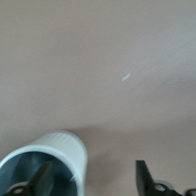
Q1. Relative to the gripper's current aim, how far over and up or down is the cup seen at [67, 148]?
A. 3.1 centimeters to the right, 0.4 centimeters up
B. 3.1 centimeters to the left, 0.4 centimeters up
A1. B

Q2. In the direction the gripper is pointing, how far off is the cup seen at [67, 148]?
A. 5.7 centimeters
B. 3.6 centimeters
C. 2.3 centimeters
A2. B

